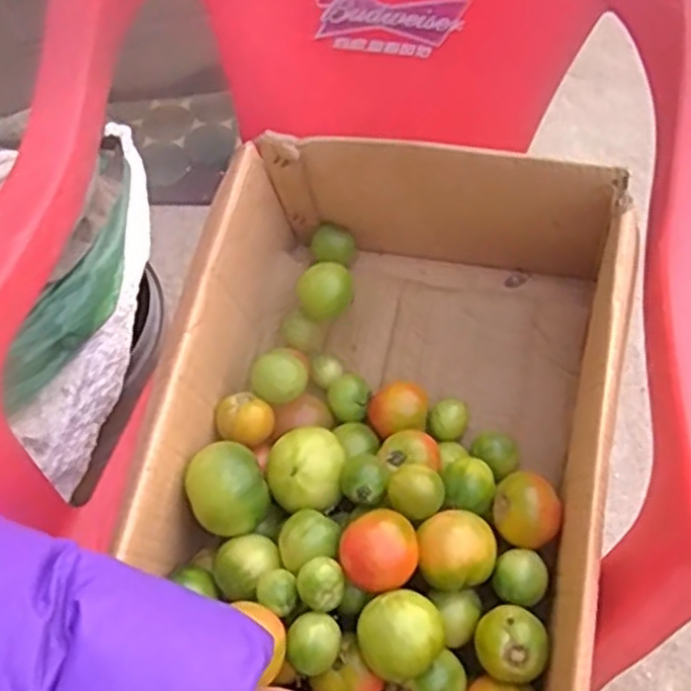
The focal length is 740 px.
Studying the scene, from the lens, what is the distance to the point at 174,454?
1.722ft

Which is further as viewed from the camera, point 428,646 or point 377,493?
point 377,493

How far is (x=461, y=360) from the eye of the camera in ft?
2.058

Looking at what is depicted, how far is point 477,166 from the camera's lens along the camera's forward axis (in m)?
0.576

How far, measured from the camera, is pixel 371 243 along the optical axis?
69.3 centimetres

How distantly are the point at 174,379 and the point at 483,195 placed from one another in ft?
0.941

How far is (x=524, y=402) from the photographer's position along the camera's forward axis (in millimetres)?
627

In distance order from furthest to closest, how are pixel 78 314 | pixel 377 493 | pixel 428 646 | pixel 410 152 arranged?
pixel 78 314 → pixel 410 152 → pixel 377 493 → pixel 428 646

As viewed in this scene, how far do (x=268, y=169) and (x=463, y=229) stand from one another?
17.7 centimetres

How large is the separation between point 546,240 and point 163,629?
44.3 cm

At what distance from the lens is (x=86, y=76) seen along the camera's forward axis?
58.2 cm

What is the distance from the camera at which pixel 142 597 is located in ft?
1.159

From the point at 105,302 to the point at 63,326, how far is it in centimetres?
5.2

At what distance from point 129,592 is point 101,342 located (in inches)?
16.36

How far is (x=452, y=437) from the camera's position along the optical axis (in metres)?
0.601

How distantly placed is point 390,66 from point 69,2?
0.265 m

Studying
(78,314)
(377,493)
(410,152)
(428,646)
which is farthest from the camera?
(78,314)

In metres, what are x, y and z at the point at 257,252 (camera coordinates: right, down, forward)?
(-0.076, -0.080, 0.643)

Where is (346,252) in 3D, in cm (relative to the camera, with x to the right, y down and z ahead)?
(0.1, -8.5, 68.2)

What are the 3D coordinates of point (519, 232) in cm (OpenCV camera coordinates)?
(14.9, -9.6, 63.1)

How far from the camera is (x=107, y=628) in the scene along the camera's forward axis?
338mm

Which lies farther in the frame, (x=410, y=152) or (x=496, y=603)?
(x=410, y=152)

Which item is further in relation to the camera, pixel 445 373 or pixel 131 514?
pixel 445 373
